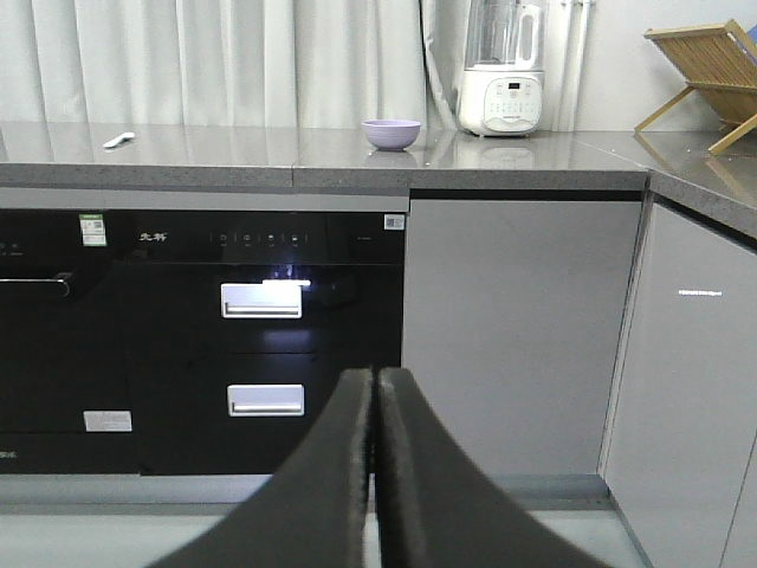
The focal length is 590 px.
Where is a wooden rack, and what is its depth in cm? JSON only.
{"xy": [716, 56], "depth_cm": 135.8}
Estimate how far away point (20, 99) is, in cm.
169.1
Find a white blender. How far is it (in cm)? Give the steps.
Pixel: (503, 76)
Endpoints: (465, 66), (542, 69)
Apparent size = √((542 − 465)² + (69 − 66)²) = 77 px
Physical size ≈ 18.7 cm
Depth = focal length × physical size ÷ apparent size = 590 × 18.7 ÷ 77 = 143.3 cm
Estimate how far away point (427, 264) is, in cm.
117.2
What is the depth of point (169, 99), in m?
1.699
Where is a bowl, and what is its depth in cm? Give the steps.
Pixel: (387, 135)
Endpoints: (366, 134), (416, 134)
Apparent size = 416 − 366 = 50 px
Physical size ≈ 11.4 cm
Depth = focal length × physical size ÷ apparent size = 590 × 11.4 ÷ 50 = 134.5 cm
